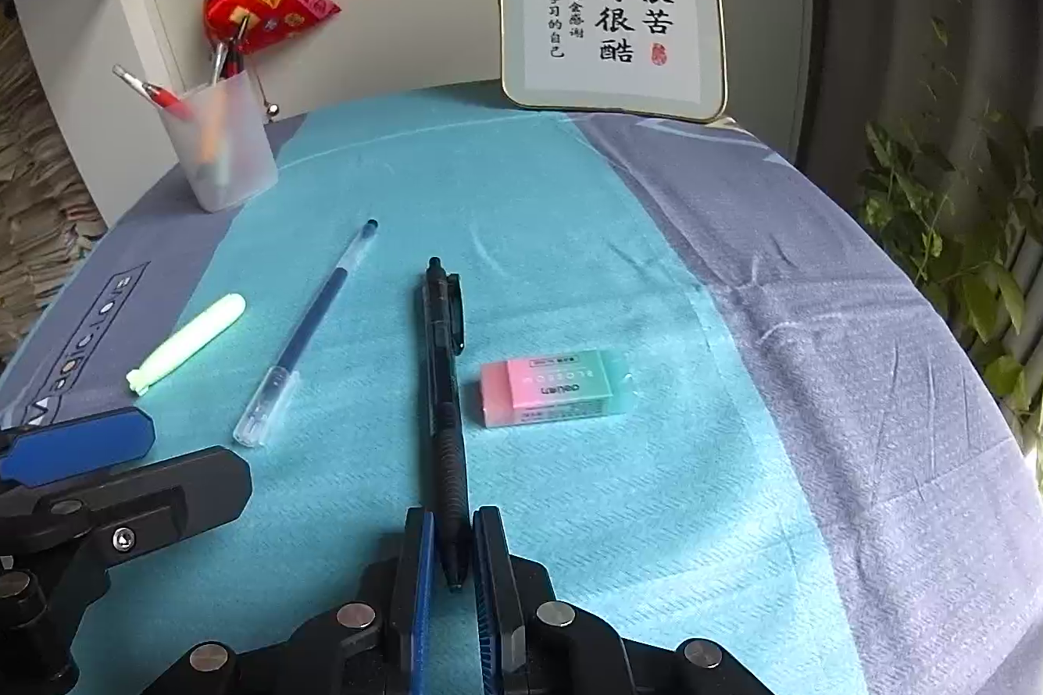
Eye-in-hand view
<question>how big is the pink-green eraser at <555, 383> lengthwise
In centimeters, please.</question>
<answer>It's about 4.5cm long.</answer>
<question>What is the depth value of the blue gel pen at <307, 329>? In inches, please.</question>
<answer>Looks like 7.5in.</answer>
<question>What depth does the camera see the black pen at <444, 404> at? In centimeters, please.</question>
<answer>14.9cm, roughly.</answer>
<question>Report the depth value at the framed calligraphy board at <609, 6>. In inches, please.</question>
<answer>I'd estimate 11.2in.</answer>
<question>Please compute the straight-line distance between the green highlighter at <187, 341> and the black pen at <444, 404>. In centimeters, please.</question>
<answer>Roughly 12.7cm.</answer>
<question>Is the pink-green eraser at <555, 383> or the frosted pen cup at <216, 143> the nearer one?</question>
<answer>The pink-green eraser is the nearer one.</answer>
